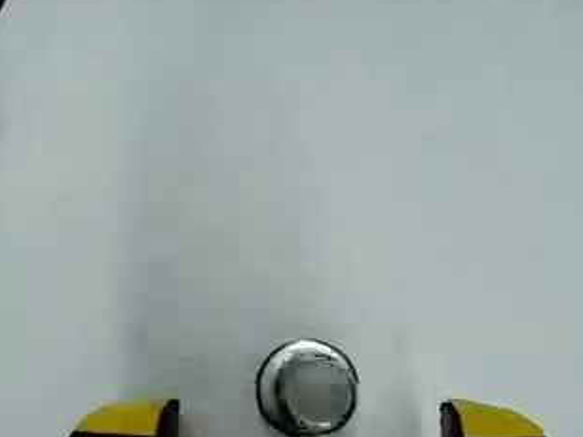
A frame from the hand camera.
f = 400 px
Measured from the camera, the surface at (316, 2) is 23 cm away.
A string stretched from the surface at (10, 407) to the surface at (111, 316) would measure 7 cm.
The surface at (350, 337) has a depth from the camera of 15 cm.
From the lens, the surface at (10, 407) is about 13 cm away.
